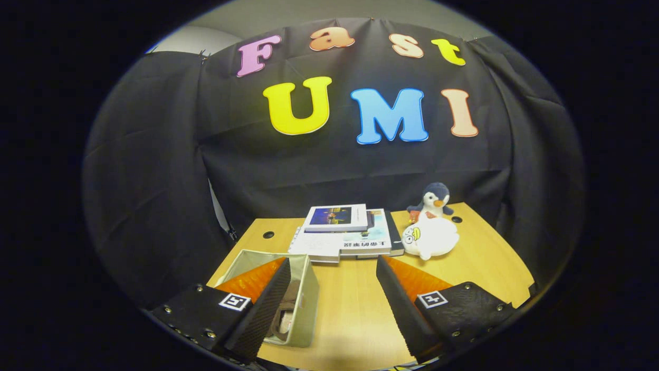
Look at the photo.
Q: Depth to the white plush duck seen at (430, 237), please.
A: About 0.453 m from the camera.
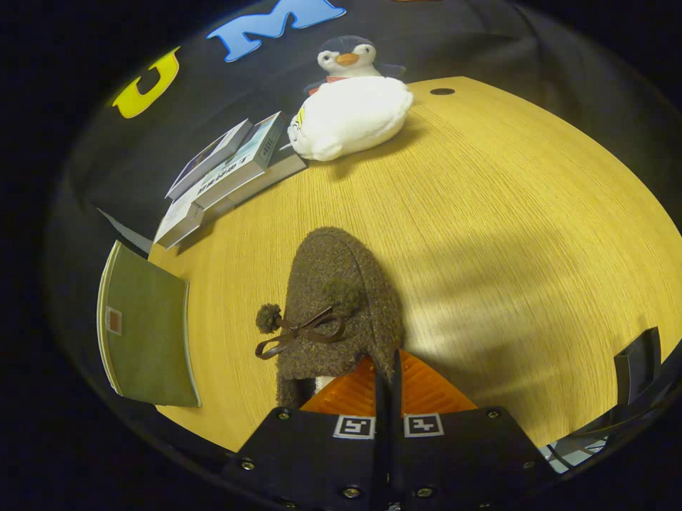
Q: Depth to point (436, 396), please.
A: About 0.079 m from the camera.
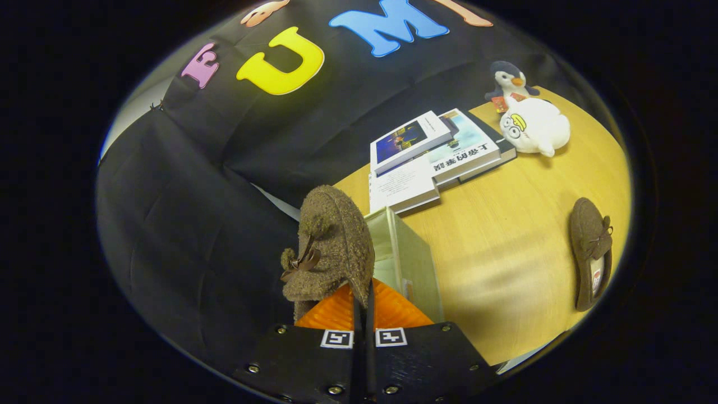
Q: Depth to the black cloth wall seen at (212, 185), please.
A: About 0.679 m from the camera.
